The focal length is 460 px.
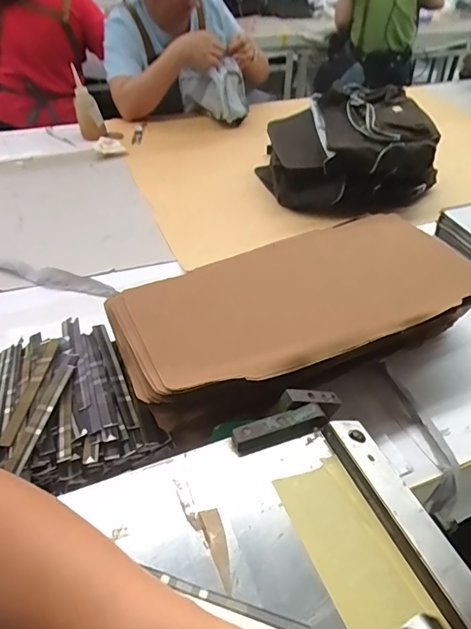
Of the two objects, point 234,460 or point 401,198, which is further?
point 401,198

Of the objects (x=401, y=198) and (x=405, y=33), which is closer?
(x=401, y=198)

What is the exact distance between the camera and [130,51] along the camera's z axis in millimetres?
1373

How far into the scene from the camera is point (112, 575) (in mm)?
252

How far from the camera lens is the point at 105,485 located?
1.167ft

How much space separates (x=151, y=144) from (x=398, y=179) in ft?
1.98

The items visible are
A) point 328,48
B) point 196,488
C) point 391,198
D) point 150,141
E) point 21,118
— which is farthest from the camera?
point 328,48

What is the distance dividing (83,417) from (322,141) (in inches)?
26.79

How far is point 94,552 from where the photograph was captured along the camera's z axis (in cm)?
26.1

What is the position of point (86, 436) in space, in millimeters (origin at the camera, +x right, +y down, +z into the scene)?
(-150, 122, 460)

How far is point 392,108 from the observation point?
0.93m

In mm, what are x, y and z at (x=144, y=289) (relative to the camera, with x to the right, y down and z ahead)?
(-108, -29, 548)

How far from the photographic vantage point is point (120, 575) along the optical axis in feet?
0.83

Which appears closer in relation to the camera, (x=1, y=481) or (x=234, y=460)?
(x=1, y=481)

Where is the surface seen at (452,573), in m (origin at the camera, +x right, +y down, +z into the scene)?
(0.146, 0.174, 0.307)

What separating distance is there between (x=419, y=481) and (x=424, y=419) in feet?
0.26

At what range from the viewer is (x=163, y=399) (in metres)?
0.43

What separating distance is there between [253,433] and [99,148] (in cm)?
93.9

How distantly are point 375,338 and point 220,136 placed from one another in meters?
0.86

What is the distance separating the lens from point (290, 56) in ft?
7.58

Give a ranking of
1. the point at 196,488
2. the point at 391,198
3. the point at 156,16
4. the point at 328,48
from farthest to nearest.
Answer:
the point at 328,48
the point at 156,16
the point at 391,198
the point at 196,488

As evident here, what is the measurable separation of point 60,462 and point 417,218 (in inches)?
32.68

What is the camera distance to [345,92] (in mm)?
992
